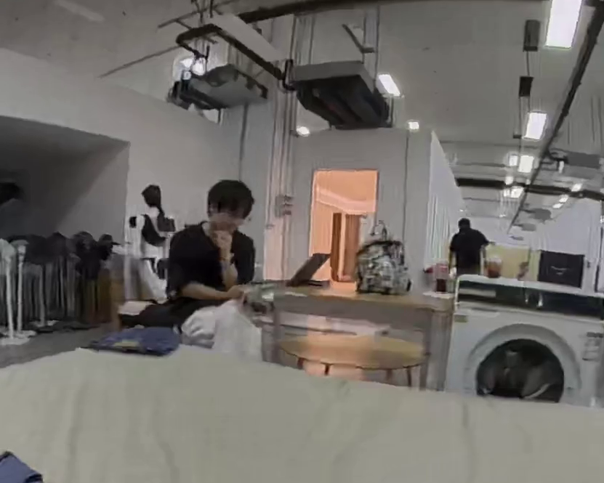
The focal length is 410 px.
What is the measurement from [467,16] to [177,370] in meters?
7.462

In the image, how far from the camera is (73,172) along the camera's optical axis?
5.821 meters

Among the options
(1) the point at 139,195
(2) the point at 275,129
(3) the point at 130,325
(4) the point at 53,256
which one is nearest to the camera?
(3) the point at 130,325

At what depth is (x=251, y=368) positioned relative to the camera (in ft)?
3.528

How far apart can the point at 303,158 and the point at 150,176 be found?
280.4cm

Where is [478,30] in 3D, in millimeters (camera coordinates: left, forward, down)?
(-3007, 6591, -3995)

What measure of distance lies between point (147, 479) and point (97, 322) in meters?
4.890

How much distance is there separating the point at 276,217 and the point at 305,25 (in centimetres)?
348.3

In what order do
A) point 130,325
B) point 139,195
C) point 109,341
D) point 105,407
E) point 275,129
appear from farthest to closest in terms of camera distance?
point 275,129, point 139,195, point 130,325, point 109,341, point 105,407

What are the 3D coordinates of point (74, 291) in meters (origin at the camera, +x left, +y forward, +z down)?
(2.911, 4.801, 0.492)

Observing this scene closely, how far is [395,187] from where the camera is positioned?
21.918 ft

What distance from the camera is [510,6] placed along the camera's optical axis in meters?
5.656

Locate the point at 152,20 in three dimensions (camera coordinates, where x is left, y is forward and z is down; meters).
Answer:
(2.653, 6.699, -4.122)

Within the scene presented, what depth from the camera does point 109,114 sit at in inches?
194.94

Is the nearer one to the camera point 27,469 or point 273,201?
point 27,469

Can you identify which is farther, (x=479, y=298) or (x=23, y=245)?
(x=23, y=245)

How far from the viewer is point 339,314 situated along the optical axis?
1754mm

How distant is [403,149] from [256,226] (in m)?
2.697

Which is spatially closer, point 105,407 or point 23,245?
point 105,407

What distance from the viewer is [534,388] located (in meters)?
1.353

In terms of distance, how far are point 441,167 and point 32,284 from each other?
6.700 metres

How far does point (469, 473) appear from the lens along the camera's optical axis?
523 mm

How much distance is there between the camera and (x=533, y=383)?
1.354 m
